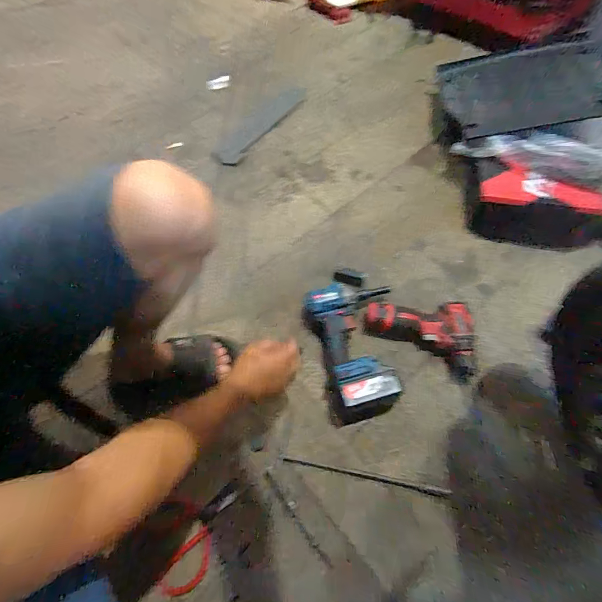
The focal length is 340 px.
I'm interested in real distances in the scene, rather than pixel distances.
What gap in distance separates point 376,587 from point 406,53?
143.7 centimetres

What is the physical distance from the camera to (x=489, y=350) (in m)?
0.68

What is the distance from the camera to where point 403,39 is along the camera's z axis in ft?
4.01

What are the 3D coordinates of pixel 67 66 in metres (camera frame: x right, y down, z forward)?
(-0.777, -0.779, 1.145)

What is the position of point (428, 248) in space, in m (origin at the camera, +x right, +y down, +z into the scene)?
(0.294, -0.121, 0.793)

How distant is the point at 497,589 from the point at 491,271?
0.56m

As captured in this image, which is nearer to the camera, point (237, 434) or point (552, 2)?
point (237, 434)

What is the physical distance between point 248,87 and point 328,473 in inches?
49.32

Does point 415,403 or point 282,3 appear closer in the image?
point 415,403

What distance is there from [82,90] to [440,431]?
1456 millimetres

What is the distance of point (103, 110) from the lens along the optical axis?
1.15 metres

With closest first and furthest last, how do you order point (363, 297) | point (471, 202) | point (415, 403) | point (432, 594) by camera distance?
point (432, 594), point (415, 403), point (363, 297), point (471, 202)

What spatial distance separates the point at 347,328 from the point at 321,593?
0.42 meters

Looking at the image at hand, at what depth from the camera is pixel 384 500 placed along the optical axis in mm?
555

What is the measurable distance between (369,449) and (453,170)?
2.206 feet

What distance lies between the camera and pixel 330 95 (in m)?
1.10

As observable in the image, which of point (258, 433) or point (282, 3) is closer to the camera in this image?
point (258, 433)

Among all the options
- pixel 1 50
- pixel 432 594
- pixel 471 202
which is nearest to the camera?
pixel 432 594

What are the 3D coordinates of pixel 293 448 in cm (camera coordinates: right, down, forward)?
(-1.3, 25.8, 60.1)

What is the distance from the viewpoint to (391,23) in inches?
50.11

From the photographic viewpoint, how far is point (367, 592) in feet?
1.63

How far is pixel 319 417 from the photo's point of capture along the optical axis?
62.5cm

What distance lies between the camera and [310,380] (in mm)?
655
